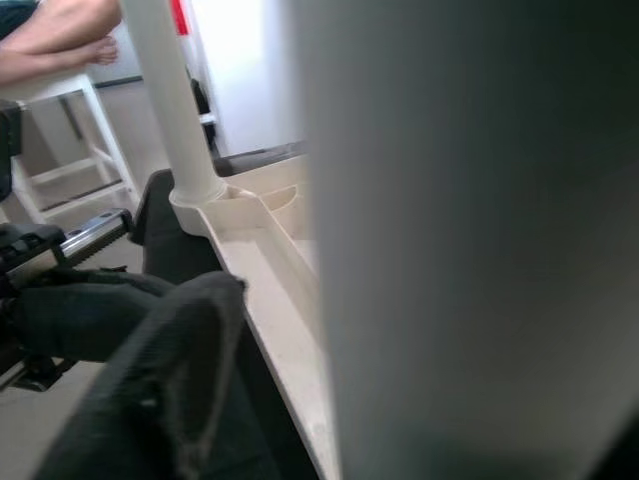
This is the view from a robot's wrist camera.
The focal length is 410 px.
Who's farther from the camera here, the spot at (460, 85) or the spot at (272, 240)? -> The spot at (272, 240).
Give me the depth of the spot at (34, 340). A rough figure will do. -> 14 centimeters.
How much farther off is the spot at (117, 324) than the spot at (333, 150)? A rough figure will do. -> 9 centimeters.
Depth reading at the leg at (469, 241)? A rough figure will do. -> 4 centimeters.
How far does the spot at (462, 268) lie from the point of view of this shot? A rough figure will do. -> 4 centimeters.
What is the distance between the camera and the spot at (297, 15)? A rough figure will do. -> 4 centimeters.
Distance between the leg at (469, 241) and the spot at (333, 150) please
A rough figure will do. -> 2 centimeters.
